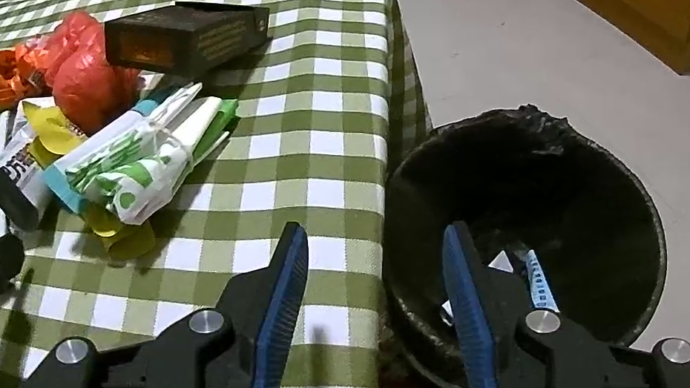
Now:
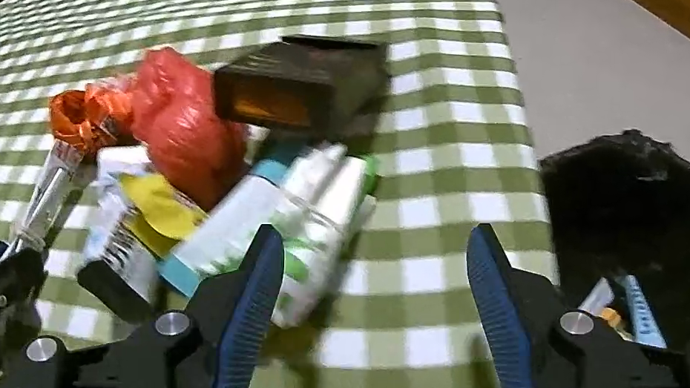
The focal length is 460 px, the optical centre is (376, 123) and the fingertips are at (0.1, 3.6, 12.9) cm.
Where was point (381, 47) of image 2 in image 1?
[261, 11]
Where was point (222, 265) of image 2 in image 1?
[83, 168]
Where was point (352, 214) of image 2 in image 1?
[200, 140]
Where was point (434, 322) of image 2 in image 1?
[260, 235]
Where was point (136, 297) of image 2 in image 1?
[28, 205]
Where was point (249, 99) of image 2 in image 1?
[132, 46]
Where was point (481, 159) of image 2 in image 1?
[330, 104]
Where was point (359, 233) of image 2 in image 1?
[212, 161]
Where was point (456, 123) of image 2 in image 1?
[315, 75]
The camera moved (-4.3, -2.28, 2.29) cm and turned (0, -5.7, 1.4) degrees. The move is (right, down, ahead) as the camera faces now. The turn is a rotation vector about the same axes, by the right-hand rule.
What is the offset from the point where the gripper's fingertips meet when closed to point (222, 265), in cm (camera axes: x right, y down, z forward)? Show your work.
In image 1: (83, 168)
Lens distortion: large, but it has little effect on this depth
Corrected for the turn = (83, 168) rotated by (0, 5.7, -1.4) degrees = (145, 172)
Shift in y = 172 - 265 = -93 px
Pixels from centre = 172 - 123 = 49 px
Depth = (focal length * move down - pixels from centre * move ahead) / shift = (460 * (-2.28) - 49 * 2.29) / (-93) = (-1048.8 - 112.21) / (-93) = -1161.01 / (-93) = 12.5 cm
Right of the camera: about -4.5 cm
Down from the camera: about 4.2 cm
Offset = (right, down, depth) - fingertips = (-4.5, 4.2, 12.5) - (0.1, 3.6, 12.9) = (-4.6, 0.6, -0.4) cm
Is that point where the fingertips would close? maybe
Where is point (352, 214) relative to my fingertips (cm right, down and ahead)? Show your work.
In image 1: (200, 140)
Lens distortion: too large to triangulate
Depth: about 15.5 cm
Right of the camera = (x - centre x) * depth / focal length = (352 - 376) * 15.5 / 460 = -0.8 cm
Down from the camera = (y - centre y) * depth / focal length = (214 - 123) * 15.5 / 460 = 3.1 cm
Offset = (right, down, depth) - fingertips = (-0.8, 3.1, 15.5) - (0.1, 3.6, 12.9) = (-0.9, -0.5, 2.6) cm
Is that point where the fingertips would close? no
